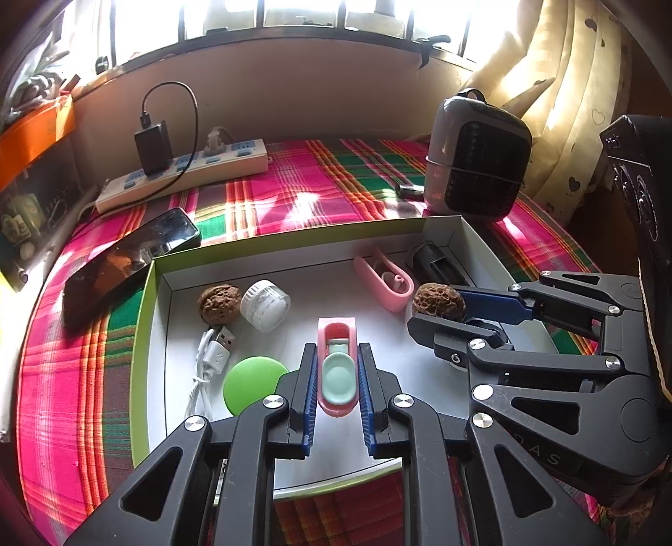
Seen from the camera, of the plaid cloth @ (319, 185) and point (174, 305) the further one is the plaid cloth @ (319, 185).
The 3D distance between the green disc @ (252, 389) and the green-walled box @ (145, 319) comes to 3 in.
The depth of the green disc @ (252, 389) is 4 in.
Going straight from the white cap @ (266, 305) to the plaid cloth @ (319, 185) covers 8 in.
